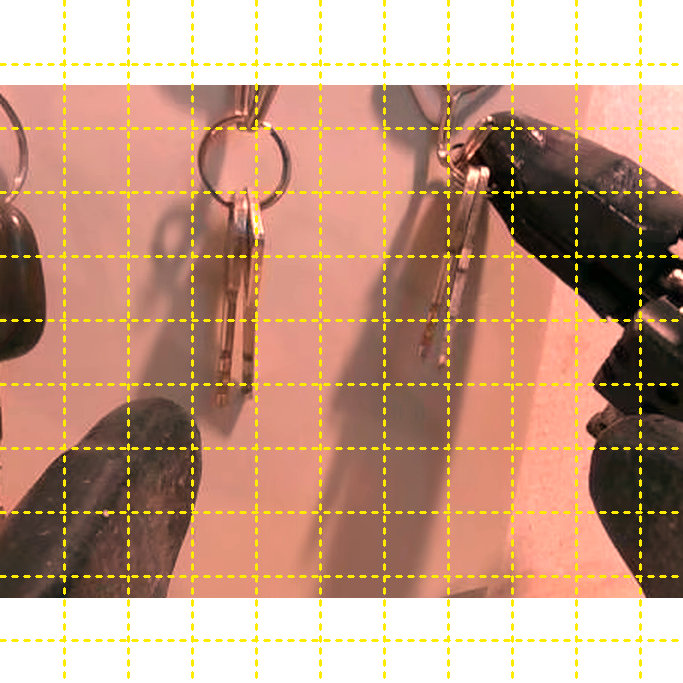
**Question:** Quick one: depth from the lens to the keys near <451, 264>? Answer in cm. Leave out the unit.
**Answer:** 19.6

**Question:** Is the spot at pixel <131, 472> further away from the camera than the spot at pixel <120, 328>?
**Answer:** No

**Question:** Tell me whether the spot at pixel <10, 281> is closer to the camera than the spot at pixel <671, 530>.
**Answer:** No

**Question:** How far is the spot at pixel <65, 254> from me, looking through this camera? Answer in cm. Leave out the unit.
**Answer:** 15.5

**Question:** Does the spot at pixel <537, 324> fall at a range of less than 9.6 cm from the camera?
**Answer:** No

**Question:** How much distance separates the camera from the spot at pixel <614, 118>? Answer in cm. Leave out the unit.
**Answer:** 22.8

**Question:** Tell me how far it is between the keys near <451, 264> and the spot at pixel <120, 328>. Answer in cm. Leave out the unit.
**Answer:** 9.7

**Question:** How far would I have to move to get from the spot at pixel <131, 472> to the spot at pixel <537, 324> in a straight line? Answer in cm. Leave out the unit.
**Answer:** 18.7

